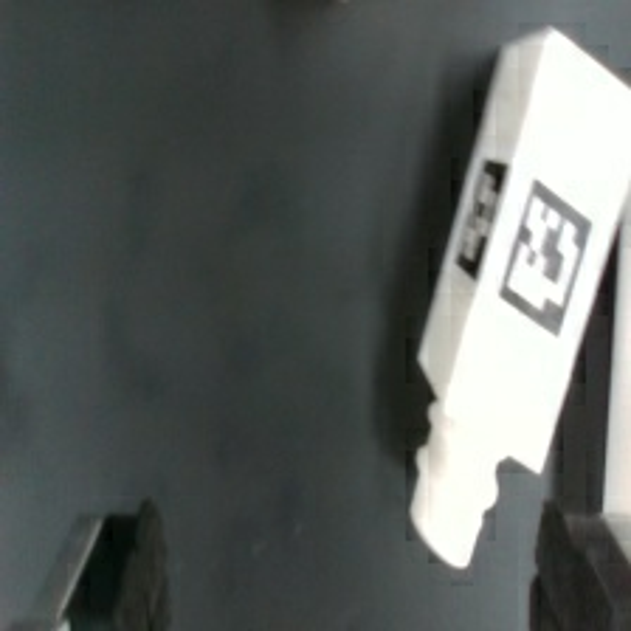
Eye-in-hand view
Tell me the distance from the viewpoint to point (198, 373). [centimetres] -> It's roughly 15.4 centimetres from the lens.
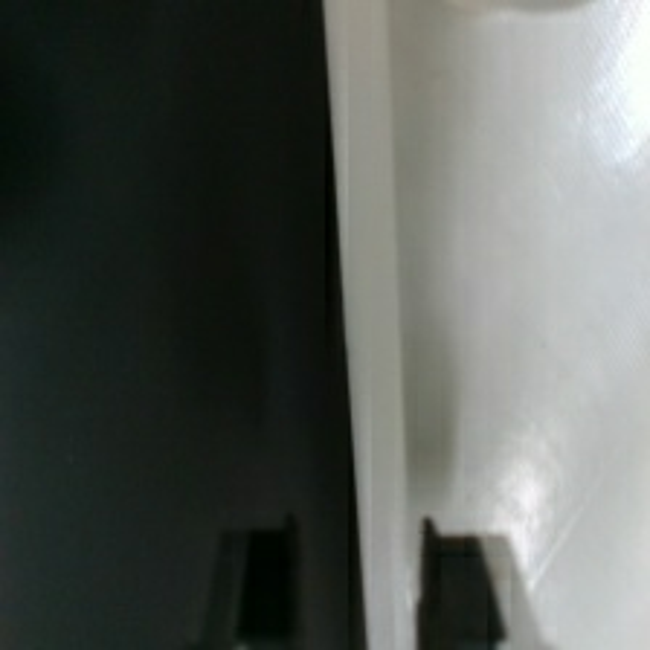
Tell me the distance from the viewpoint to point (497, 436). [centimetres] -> It's roughly 8.4 centimetres from the lens.
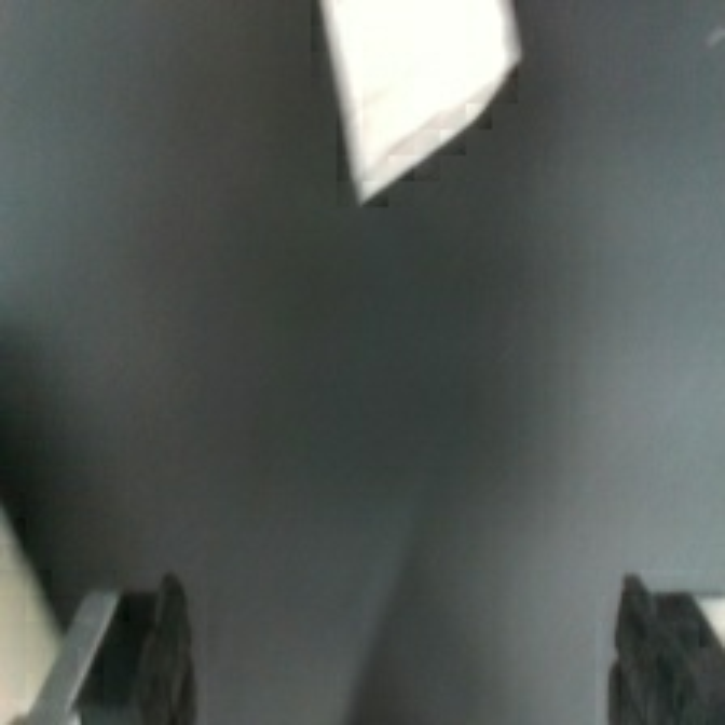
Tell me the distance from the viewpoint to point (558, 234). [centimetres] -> It's roughly 13.5 centimetres from the lens.
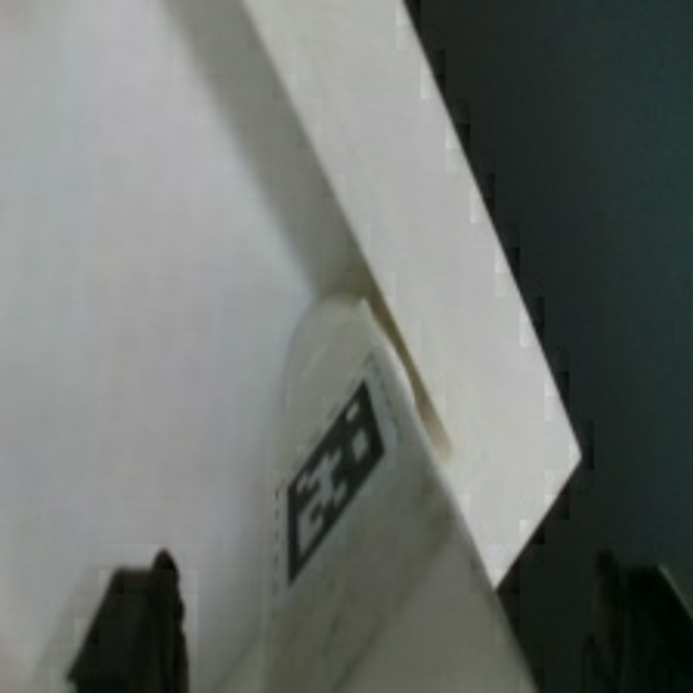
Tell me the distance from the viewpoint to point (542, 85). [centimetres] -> It's roughly 14.9 centimetres from the lens.
